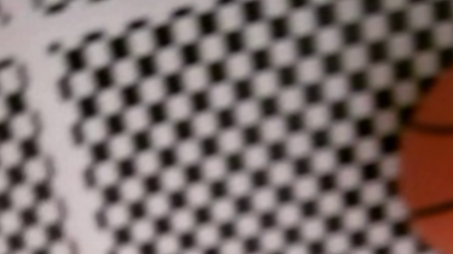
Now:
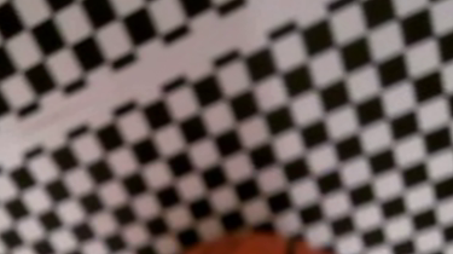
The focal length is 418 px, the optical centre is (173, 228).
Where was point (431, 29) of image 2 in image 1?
out of view
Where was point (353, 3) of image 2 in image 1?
out of view
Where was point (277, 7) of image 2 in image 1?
out of view
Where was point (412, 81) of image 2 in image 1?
out of view
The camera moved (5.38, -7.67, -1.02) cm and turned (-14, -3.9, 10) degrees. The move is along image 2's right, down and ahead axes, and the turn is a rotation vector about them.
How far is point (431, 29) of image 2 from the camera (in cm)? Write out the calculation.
In image 1: out of view, so can't triangulate
Estimated depth ≈ 8.8 cm
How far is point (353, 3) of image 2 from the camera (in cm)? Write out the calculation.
In image 1: out of view, so can't triangulate
Estimated depth ≈ 8.7 cm
